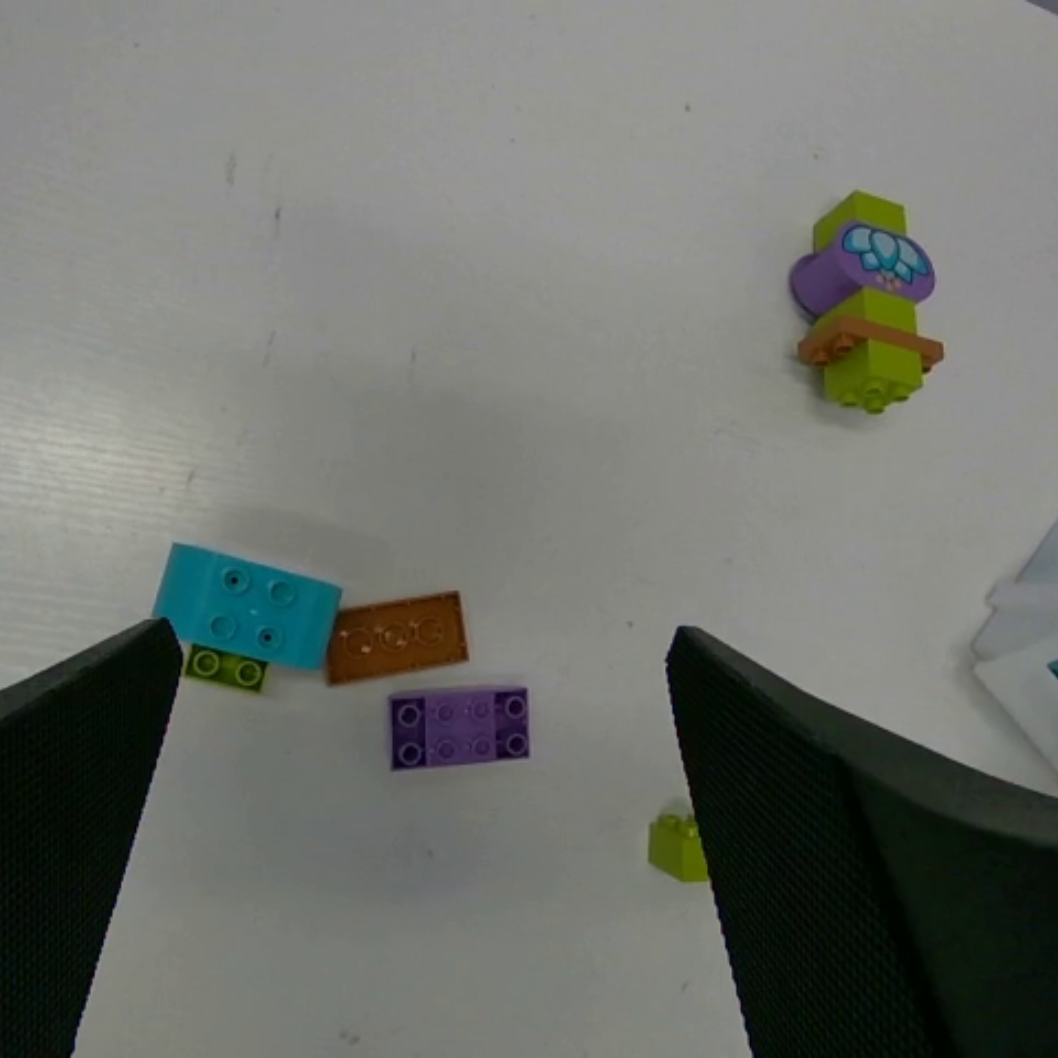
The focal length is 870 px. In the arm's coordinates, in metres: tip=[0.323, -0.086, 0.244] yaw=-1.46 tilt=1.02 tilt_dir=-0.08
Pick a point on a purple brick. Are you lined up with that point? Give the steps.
Purple brick: pixel (463, 726)
Spot straight below the gripper: (303, 630)
Gap right in the image ~ 0.077 m
Gap up in the image ~ -0.041 m
Image right, in the arm's axes = (cos(yaw), sin(yaw)) = (cos(-1.46), sin(-1.46)) = (0.111, -0.994)
Image up, in the arm's axes = (-sin(yaw), cos(yaw)) = (0.994, 0.111)
Move = gap right * image right + gap up * image up = 0.077 * (0.111, -0.994) + (-0.041) * (0.994, 0.111) = (-0.032, -0.081) m
Target = tip + move = (0.323, -0.086) + (-0.032, -0.081) = (0.291, -0.167) m
Length of the move = sqrt((-0.032)**2 + (-0.081)**2) = 0.087 m
Lined up (within 0.02 m)? 0.087 >= 0.02, so no
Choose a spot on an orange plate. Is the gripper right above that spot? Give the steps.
Orange plate: pixel (408, 633)
Spot straight below the gripper: (303, 630)
Gap right in the image ~ 0.054 m
Gap up in the image ~ -0.001 m
Image right, in the arm's axes = (cos(yaw), sin(yaw)) = (cos(-1.46), sin(-1.46)) = (0.111, -0.994)
Image up, in the arm's axes = (-sin(yaw), cos(yaw)) = (0.994, 0.111)
Move = gap right * image right + gap up * image up = 0.054 * (0.111, -0.994) + (-0.001) * (0.994, 0.111) = (0.005, -0.054) m
Target = tip + move = (0.323, -0.086) + (0.005, -0.054) = (0.328, -0.140) m
Length of the move = sqrt(0.005**2 + (-0.054)**2) = 0.054 m
Lined up (within 0.02 m)? 0.054 >= 0.02, so no
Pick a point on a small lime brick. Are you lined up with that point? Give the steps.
Small lime brick: pixel (673, 836)
Spot straight below the gripper: (303, 630)
Gap right in the image ~ 0.179 m
Gap up in the image ~ -0.093 m
Image right, in the arm's axes = (cos(yaw), sin(yaw)) = (cos(-1.46), sin(-1.46)) = (0.111, -0.994)
Image up, in the arm's axes = (-sin(yaw), cos(yaw)) = (0.994, 0.111)
Move = gap right * image right + gap up * image up = 0.179 * (0.111, -0.994) + (-0.093) * (0.994, 0.111) = (-0.073, -0.188) m
Target = tip + move = (0.323, -0.086) + (-0.073, -0.188) = (0.250, -0.274) m
Length of the move = sqrt((-0.073)**2 + (-0.188)**2) = 0.202 m
Lined up (within 0.02 m)? 0.202 >= 0.02, so no
